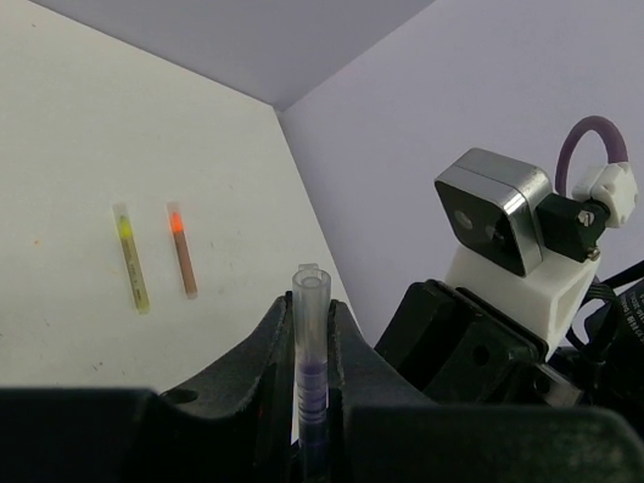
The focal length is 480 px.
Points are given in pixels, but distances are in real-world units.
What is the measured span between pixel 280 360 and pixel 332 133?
33.16 inches

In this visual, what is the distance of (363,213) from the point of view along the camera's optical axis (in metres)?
0.872

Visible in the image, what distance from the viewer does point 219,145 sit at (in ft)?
2.347

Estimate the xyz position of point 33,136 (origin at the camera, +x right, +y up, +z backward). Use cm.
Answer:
(-27.7, 10.1, -46.4)

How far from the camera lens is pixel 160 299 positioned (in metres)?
0.501

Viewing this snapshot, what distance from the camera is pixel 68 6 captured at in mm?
565

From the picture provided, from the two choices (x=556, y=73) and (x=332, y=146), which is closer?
(x=556, y=73)

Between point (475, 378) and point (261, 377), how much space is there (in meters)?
0.106

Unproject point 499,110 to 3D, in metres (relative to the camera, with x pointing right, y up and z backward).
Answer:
(0.284, 0.209, -0.755)

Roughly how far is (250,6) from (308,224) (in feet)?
1.138

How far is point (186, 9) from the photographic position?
63.5 centimetres

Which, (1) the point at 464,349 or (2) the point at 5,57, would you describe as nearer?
(1) the point at 464,349

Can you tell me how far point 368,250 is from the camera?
2.840ft

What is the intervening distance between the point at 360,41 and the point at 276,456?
2.785 feet

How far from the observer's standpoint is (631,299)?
0.692 feet

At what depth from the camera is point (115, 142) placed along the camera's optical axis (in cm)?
54.7

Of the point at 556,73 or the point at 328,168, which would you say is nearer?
the point at 556,73
